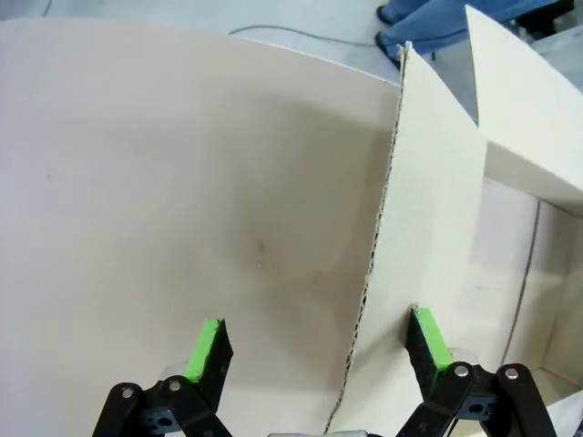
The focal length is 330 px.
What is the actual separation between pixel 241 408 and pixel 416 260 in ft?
0.773

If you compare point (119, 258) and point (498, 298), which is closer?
point (119, 258)

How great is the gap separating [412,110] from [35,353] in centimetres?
35.0

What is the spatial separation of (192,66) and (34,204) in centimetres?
17.9

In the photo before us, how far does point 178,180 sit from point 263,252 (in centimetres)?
9.0

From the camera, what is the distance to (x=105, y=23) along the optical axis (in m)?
0.219

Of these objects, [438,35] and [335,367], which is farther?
[438,35]

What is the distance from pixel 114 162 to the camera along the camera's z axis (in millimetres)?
235

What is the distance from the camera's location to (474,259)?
1.051 feet

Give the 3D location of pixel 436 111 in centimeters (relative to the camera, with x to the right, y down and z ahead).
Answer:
(6.4, -4.9, 13.0)

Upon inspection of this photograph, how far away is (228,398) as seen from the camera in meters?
0.272

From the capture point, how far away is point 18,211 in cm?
21.6

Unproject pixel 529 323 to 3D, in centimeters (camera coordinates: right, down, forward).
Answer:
(33.0, 13.9, 35.9)

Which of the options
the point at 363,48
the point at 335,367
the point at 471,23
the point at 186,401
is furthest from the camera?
the point at 363,48

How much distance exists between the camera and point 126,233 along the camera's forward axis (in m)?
0.242

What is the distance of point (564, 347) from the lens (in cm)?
35.0

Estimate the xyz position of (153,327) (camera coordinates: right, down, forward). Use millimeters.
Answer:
(-116, 87, 253)

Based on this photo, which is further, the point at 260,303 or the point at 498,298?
the point at 498,298

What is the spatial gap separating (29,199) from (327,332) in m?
0.291

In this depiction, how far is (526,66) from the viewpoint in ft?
0.732

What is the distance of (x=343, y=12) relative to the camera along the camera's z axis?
46.75 inches

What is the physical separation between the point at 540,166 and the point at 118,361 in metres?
0.400

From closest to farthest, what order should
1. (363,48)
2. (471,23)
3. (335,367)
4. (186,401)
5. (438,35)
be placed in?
(186,401), (471,23), (335,367), (438,35), (363,48)
